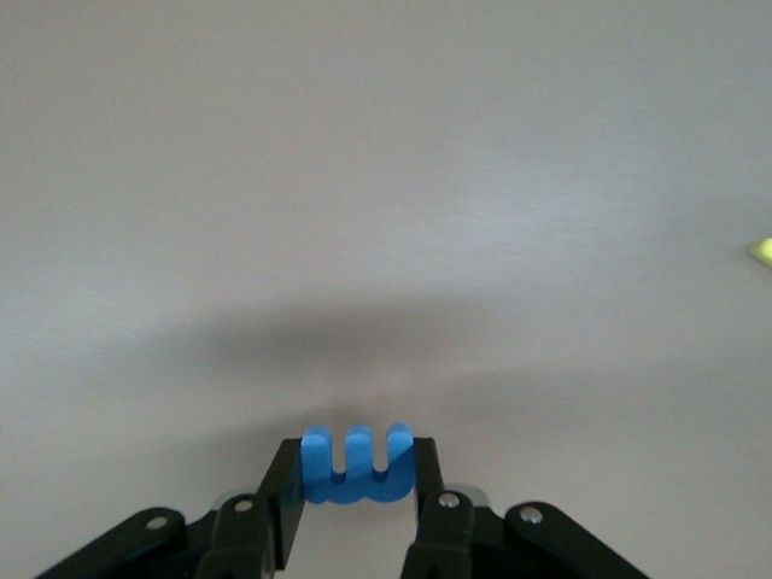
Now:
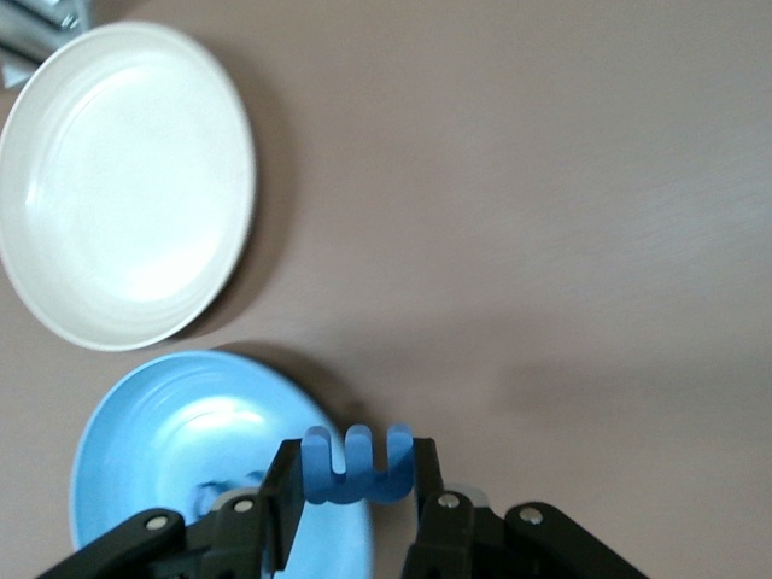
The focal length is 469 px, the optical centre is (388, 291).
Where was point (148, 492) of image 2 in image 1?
out of view
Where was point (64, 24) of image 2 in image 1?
out of view
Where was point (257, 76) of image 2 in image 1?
out of view
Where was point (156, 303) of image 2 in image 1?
out of view
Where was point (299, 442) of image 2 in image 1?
on the gripper
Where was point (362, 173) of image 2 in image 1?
out of view
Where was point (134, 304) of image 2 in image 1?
out of view
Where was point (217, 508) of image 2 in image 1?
on the gripper
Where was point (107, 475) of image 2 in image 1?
out of view
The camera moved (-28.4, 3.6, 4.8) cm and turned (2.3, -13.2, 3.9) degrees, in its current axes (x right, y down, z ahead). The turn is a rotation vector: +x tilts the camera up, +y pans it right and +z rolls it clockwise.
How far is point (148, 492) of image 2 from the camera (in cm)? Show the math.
Match in image 1: out of view, so can't triangulate
Estimated depth ≈ 30.4 cm
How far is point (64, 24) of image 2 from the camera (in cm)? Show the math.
Match in image 1: out of view, so can't triangulate
Estimated depth ≈ 32.7 cm
